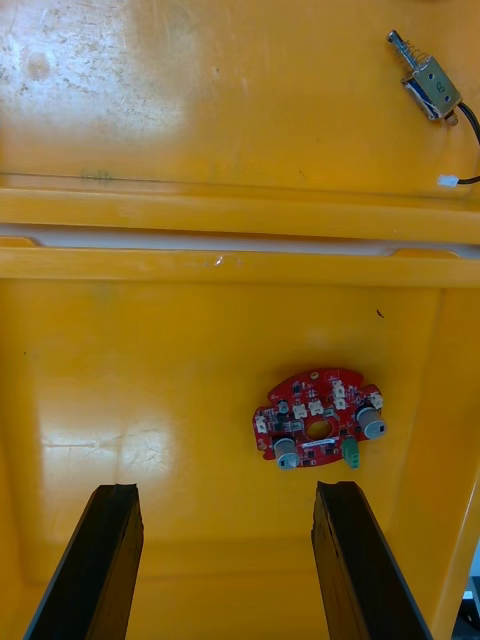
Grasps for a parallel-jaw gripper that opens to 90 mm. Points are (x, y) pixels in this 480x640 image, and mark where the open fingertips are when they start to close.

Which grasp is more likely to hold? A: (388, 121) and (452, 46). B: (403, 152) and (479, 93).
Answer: A

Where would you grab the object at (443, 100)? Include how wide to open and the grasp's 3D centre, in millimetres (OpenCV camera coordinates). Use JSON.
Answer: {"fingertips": [[388, 100], [440, 50]], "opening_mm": 36, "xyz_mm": [102, -131, 217]}

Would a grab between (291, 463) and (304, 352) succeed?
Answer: Yes

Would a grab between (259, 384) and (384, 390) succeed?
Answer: Yes

